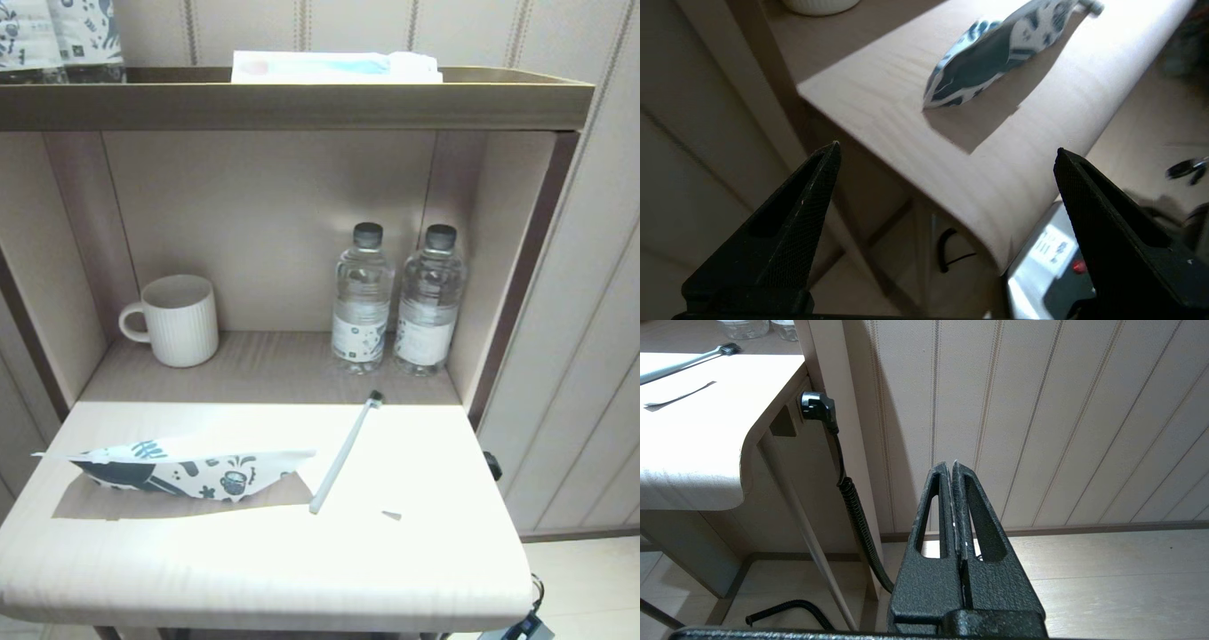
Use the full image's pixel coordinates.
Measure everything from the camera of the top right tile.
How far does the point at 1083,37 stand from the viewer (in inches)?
11.09

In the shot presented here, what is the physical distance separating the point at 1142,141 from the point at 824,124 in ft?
4.688

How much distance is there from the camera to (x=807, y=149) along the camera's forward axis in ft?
0.923

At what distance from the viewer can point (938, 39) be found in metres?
0.281

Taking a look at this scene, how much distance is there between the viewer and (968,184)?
0.192 m

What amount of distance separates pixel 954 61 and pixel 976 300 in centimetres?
83.1

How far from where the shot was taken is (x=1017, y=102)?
23.2 cm

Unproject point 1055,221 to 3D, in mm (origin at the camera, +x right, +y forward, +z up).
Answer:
(347, 759, -149)

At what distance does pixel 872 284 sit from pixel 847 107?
80.7 centimetres

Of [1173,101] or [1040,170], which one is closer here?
[1040,170]

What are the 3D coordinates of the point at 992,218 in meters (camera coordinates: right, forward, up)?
(0.043, 0.184, -0.035)

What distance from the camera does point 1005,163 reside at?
0.201m

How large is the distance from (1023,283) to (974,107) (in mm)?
579

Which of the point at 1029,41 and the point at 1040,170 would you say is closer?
the point at 1040,170

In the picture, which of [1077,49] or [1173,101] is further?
[1173,101]

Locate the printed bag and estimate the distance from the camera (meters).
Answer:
(995,48), 0.212 meters

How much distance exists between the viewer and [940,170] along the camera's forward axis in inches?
7.76

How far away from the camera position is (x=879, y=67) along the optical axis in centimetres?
25.6
